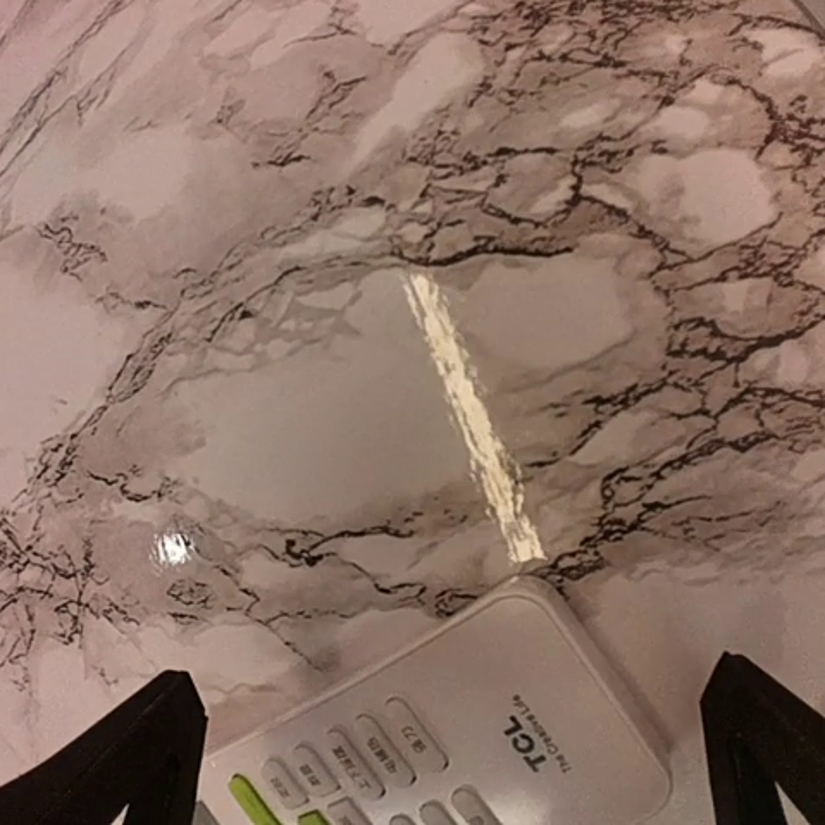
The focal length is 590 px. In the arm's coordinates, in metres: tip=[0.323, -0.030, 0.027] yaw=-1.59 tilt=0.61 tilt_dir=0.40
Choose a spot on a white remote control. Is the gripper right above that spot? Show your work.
White remote control: at (500, 722)
Where the gripper would land: (481, 667)
Gap right in the image: about 0.005 m
Gap up in the image: about -0.011 m
Image right, in the arm's axes = (cos(yaw), sin(yaw)) = (cos(-1.59), sin(-1.59)) = (-0.019, -1.000)
Image up, in the arm's axes = (-sin(yaw), cos(yaw)) = (1.000, -0.019)
Move = gap right * image right + gap up * image up = 0.005 * (-0.019, -1.000) + (-0.011) * (1.000, -0.019) = (-0.011, -0.005) m
Target = tip + move = (0.323, -0.030) + (-0.011, -0.005) = (0.312, -0.035) m
Distance to move = sqrt((-0.011)^2 + (-0.005)^2) = 0.012 m
Lined up (within 0.02 m)? 0.012 < 0.02, so yes
